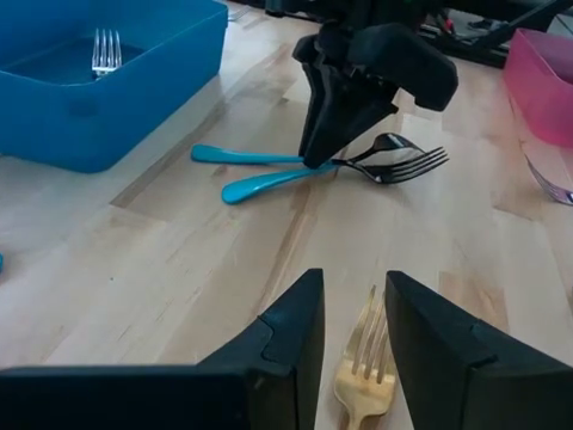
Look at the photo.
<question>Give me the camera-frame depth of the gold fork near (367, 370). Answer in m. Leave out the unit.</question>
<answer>0.189</answer>
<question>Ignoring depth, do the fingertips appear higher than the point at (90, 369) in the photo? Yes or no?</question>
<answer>yes</answer>
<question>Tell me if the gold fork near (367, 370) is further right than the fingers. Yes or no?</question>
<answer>yes</answer>
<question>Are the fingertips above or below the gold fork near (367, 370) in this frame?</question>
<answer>above</answer>
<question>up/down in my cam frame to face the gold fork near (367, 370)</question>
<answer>down</answer>
